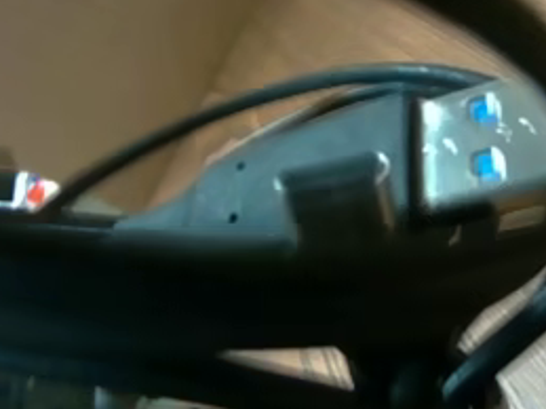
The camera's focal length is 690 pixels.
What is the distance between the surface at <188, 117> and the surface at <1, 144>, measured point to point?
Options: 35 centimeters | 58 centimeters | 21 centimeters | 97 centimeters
21 centimeters
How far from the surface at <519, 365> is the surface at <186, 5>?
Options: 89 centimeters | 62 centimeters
62 centimeters
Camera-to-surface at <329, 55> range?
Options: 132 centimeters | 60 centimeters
60 centimeters
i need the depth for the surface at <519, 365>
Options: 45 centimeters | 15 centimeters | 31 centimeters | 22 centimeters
31 centimeters
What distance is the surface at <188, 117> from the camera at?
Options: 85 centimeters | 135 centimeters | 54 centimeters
85 centimeters
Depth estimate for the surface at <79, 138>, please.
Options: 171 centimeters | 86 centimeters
86 centimeters
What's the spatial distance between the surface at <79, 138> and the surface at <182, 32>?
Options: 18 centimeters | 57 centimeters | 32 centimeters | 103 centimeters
18 centimeters
